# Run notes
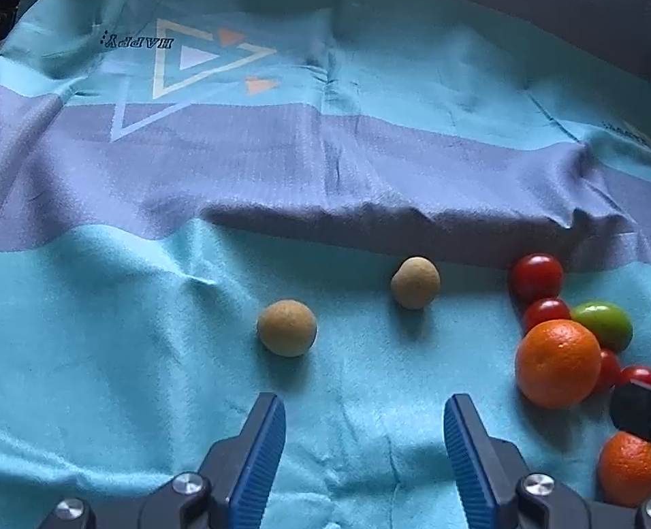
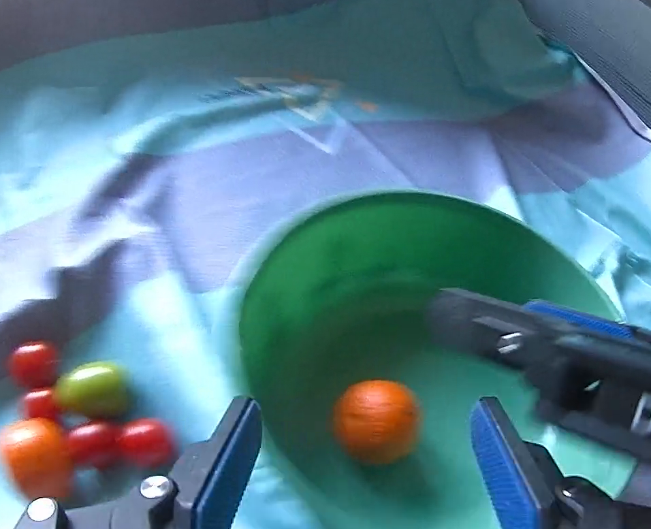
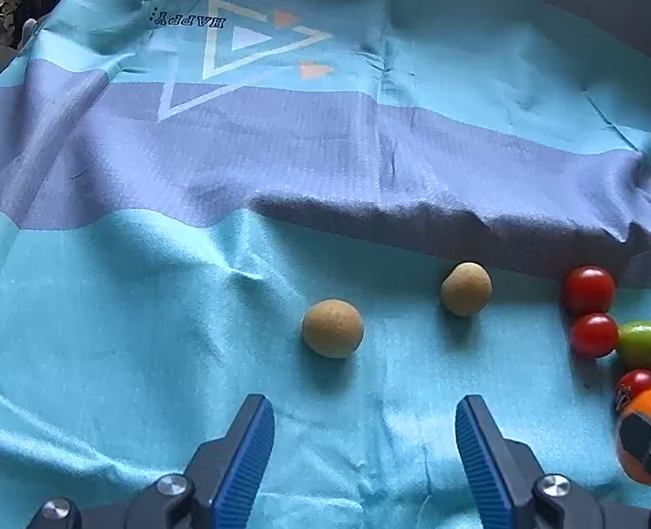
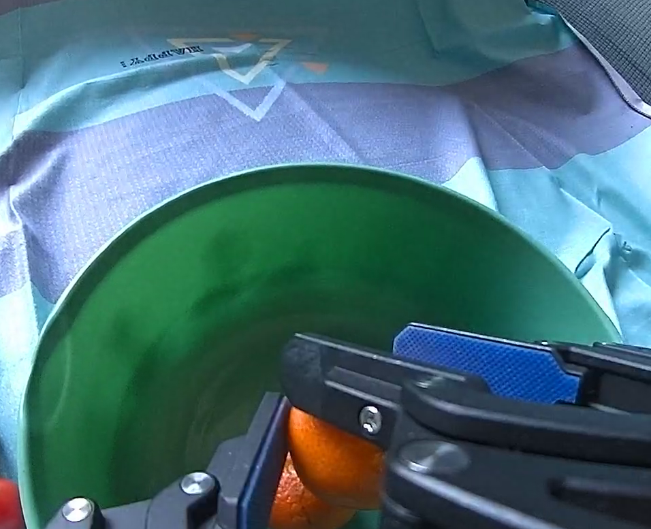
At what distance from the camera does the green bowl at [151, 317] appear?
It's 15.4 cm away.

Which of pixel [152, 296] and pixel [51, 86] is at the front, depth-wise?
Pixel [152, 296], it seems.

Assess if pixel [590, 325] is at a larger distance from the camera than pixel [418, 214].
no

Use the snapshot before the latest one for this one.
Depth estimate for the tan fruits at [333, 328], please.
Around 17.8 cm.

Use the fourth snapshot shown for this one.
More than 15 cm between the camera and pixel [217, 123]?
yes

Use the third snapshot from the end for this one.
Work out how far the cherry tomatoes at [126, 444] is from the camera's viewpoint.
Around 17.4 cm.

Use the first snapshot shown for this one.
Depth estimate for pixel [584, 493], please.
It's roughly 15.4 cm from the lens.

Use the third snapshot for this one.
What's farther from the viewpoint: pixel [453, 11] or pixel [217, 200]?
It would be pixel [453, 11].

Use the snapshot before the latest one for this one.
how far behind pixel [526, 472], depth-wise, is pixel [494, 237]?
Around 13.5 cm deeper.

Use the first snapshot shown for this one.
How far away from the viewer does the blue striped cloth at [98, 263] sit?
The depth is 18.3 cm.

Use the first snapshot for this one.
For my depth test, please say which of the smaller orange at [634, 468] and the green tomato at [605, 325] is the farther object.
The green tomato is further.

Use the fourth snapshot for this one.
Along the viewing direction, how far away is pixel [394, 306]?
Depth: 20.5 cm.

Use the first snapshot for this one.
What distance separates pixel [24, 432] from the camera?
Pixel [24, 432] sits about 14.2 cm away.

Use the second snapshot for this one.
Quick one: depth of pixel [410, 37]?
Roughly 53.3 cm from the viewpoint.

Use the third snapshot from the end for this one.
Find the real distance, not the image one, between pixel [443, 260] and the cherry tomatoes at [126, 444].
Estimated: 21.6 cm.

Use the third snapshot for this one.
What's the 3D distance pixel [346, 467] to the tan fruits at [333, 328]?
They're about 6.0 cm apart.

